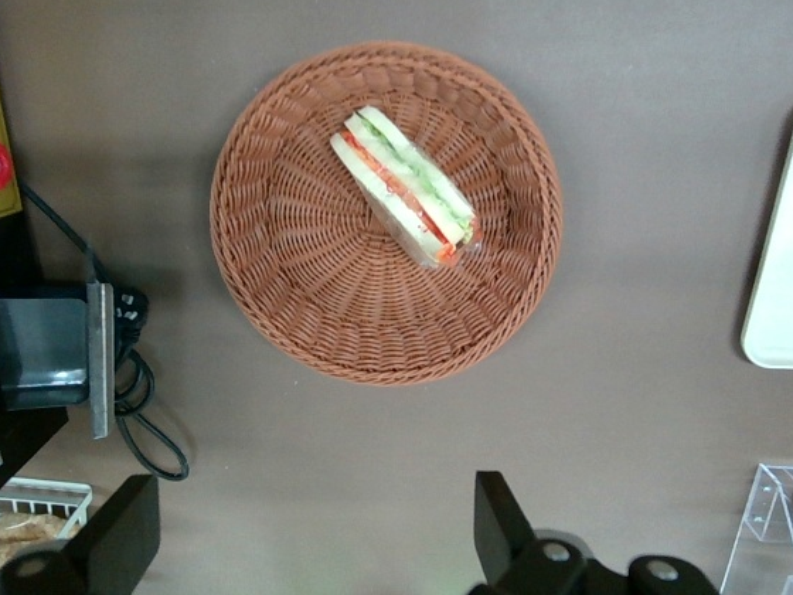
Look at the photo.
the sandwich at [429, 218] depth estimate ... 39.1 cm
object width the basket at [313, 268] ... 29.0 cm
